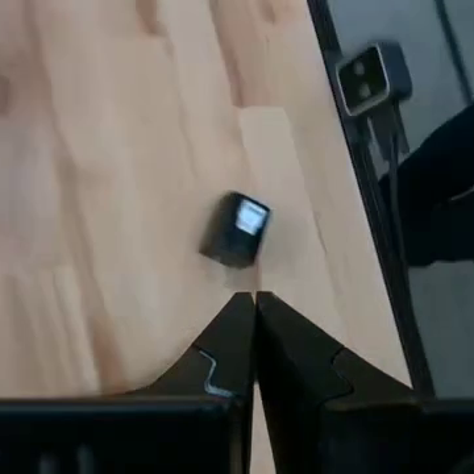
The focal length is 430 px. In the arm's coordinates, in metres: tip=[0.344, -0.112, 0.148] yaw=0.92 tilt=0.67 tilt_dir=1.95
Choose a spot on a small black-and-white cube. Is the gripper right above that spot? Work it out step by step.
Small black-and-white cube: pixel (236, 227)
Spot straight below the gripper: (133, 327)
Gap right in the image ≈ 0.054 m
Gap up in the image ≈ 0.061 m
Image right, in the arm's axes = (cos(yaw), sin(yaw)) = (cos(0.92), sin(0.92)) = (0.606, 0.796)
Image up, in the arm's axes = (-sin(yaw), cos(yaw)) = (-0.796, 0.606)
Move = gap right × image right + gap up × image up = 0.054 × (0.606, 0.796) + 0.061 × (-0.796, 0.606) = (-0.016, 0.080) m
New position = tip + move = (0.344, -0.112) + (-0.016, 0.080) = (0.328, -0.032) m
Distance to move = √((-0.016)² + 0.080²) = 0.082 m
Lined up (within 0.02 m)? 0.082 ≥ 0.02, so no
